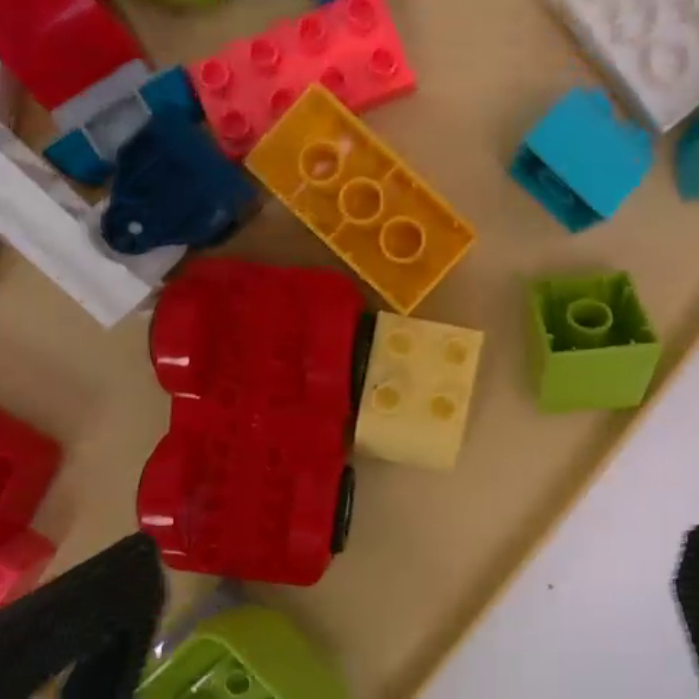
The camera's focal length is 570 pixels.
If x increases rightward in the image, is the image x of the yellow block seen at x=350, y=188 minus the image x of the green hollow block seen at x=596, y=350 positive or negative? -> negative
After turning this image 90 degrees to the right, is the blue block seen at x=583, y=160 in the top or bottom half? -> bottom
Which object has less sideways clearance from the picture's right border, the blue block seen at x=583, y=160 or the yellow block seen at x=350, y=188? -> the blue block
